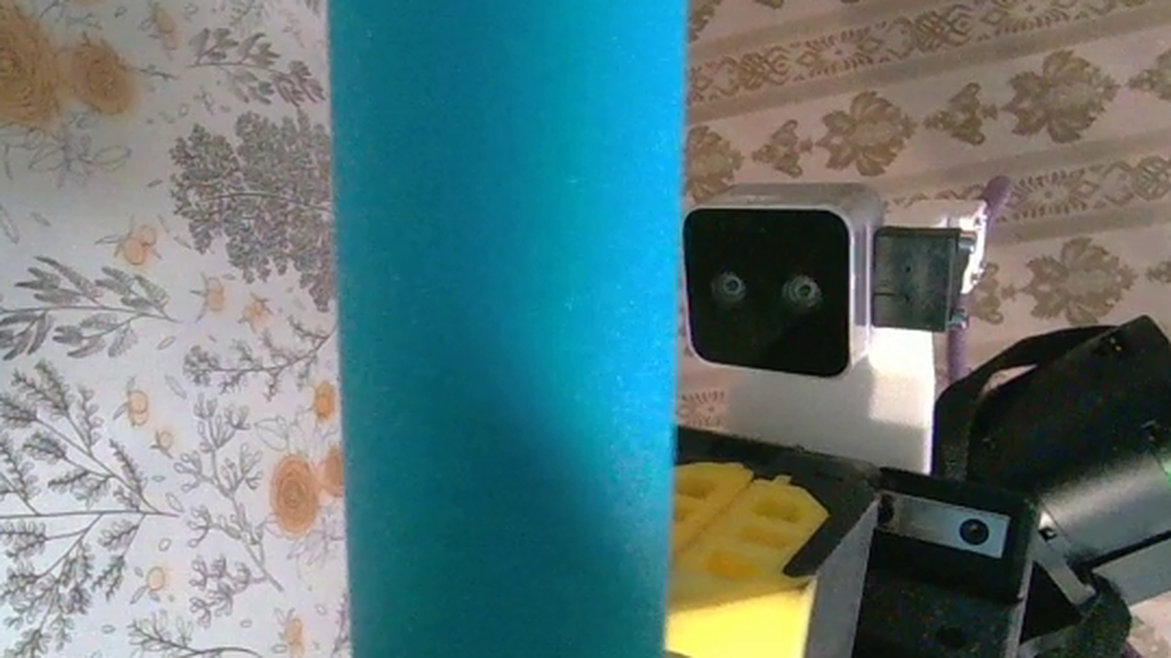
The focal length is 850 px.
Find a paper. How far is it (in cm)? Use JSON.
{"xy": [509, 298], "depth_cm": 5.0}
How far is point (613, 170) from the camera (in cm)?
5.1
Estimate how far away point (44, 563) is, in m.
0.286
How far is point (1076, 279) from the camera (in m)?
0.631
